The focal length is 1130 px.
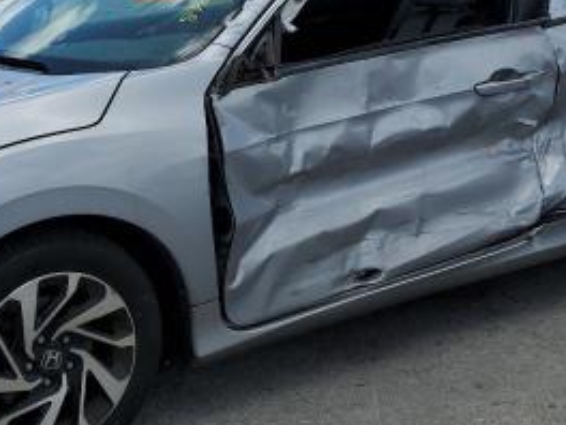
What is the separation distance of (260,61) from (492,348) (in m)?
1.42

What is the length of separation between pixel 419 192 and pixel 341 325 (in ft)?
2.51

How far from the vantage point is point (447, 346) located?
412 cm

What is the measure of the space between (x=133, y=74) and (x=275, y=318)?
2.80 ft

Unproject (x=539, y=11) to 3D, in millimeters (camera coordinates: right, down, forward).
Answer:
(918, -724, 4184)

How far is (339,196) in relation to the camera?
3.56 meters

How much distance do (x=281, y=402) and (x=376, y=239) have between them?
0.60 metres

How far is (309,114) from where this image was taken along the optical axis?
3481 millimetres

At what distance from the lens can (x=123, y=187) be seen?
3048 millimetres

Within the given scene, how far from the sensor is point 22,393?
2990mm

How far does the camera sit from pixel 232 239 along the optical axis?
331cm

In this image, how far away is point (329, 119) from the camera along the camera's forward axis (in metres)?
3.53

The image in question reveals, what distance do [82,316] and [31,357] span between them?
18 centimetres

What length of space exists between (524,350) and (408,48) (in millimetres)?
1158

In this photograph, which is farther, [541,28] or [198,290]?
[541,28]

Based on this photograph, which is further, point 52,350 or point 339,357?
point 339,357

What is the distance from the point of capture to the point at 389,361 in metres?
3.98

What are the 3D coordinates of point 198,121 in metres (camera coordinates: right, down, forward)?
(-0.24, -0.26, 3.24)

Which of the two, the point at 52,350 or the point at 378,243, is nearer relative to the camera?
the point at 52,350

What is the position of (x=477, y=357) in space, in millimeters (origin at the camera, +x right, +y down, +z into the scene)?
(670, 503, 4033)

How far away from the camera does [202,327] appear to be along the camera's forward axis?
3.31 meters
